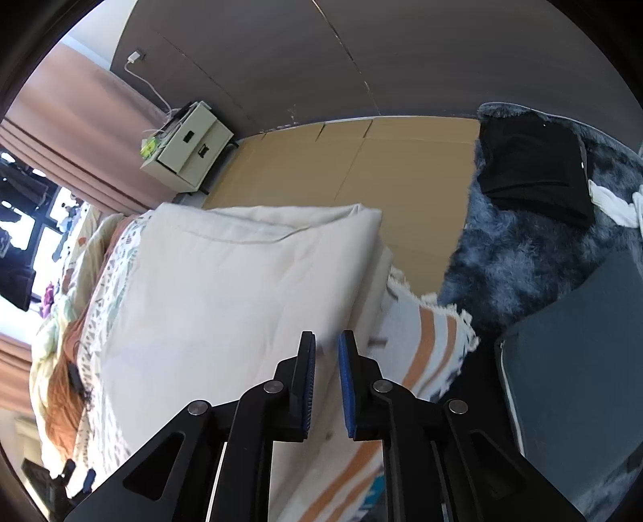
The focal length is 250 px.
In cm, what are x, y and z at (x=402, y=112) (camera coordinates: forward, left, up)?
(81.7, -32.0, 66.9)

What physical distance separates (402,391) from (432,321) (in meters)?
0.162

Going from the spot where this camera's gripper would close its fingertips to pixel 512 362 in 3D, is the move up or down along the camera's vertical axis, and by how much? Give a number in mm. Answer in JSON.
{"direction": "down", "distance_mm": 113}

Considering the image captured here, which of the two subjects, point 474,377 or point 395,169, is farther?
point 395,169

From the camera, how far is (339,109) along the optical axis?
924mm

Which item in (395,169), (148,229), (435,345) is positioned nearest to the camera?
(435,345)

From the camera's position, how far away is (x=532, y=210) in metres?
0.465

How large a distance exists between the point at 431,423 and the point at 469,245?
1.962ft

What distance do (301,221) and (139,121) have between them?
1793 millimetres

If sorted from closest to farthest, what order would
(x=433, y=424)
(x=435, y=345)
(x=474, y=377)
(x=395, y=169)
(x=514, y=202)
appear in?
(x=433, y=424)
(x=435, y=345)
(x=474, y=377)
(x=514, y=202)
(x=395, y=169)

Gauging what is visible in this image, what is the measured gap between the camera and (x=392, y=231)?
0.669 m

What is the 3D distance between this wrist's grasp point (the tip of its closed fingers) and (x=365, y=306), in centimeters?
5.3

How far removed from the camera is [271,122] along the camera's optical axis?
3.700 ft

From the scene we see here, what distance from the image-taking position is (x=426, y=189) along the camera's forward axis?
26.19 inches

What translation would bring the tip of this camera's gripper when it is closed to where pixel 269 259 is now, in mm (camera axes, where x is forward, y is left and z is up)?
(62, 45, 49)

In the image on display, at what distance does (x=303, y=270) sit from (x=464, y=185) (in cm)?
66.5

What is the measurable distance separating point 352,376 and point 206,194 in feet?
4.899

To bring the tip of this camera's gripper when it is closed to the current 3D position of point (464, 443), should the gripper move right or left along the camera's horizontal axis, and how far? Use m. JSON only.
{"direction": "right", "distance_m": 0.038}

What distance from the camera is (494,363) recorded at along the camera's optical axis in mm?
377

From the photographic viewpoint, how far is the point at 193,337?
20.6 cm

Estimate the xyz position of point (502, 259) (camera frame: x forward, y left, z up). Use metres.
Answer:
(0.492, -0.435, 0.040)

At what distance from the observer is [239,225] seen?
216mm

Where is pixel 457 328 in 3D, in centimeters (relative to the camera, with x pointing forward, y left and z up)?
(22.9, -13.9, -5.6)

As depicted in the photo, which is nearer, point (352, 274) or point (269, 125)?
point (352, 274)

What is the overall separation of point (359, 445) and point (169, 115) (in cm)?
190.7

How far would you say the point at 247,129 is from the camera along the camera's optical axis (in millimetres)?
1228

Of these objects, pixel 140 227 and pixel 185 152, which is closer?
pixel 140 227
